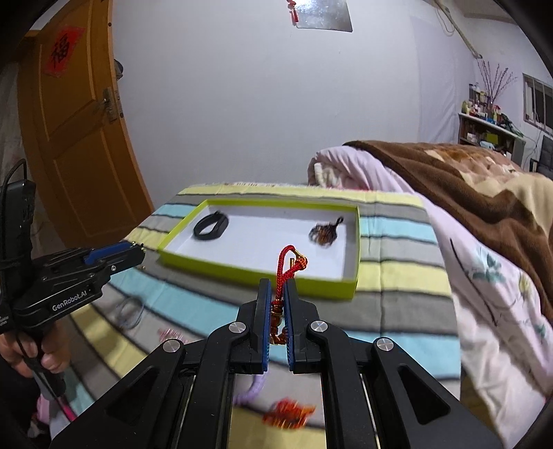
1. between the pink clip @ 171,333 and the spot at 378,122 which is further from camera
The spot at 378,122.
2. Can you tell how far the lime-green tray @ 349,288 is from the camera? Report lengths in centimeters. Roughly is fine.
21 cm.
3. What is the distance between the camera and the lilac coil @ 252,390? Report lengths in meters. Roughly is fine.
0.15 m.
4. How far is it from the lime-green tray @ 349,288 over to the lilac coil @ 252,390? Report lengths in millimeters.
138 mm.
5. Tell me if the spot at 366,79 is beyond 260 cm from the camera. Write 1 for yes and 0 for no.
0
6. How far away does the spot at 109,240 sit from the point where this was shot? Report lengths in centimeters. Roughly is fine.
109 cm.
